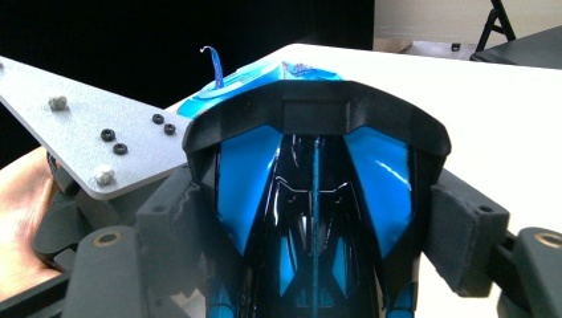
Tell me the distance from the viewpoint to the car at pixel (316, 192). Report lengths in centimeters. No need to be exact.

Somewhere near 8 cm.

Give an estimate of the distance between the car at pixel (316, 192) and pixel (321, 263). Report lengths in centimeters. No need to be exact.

That's roughly 2 cm.

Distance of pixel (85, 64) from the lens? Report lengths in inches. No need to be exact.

It's about 28 in away.

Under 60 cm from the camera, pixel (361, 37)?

no

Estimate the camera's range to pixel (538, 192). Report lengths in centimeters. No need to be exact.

Looks like 22 cm.

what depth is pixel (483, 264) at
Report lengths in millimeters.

67 mm from the camera.

